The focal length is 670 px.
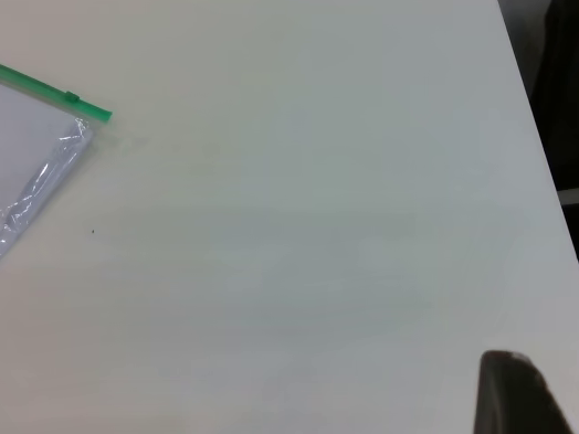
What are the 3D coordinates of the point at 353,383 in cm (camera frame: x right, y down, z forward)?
(4.4, 11.6, 46.9)

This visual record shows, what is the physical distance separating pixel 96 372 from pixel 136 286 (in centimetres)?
6.8

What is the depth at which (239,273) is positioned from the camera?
509 mm

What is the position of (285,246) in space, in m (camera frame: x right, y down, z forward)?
(-0.003, 0.023, 0.523)

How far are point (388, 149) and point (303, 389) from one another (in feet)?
0.732

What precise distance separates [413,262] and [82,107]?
307 millimetres

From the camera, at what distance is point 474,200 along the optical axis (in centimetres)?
55.5

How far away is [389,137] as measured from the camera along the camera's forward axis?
0.584 meters

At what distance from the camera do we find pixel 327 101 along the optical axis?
60.2cm

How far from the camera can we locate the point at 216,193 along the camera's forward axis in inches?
21.46

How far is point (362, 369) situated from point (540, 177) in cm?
23.8

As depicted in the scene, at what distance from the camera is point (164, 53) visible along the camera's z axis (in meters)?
0.621

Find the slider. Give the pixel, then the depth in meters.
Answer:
(71, 96), 0.579 meters

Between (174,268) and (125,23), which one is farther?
(125,23)

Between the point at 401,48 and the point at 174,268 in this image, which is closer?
the point at 174,268

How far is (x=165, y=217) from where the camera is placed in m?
0.532

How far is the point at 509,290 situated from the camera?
0.513 meters
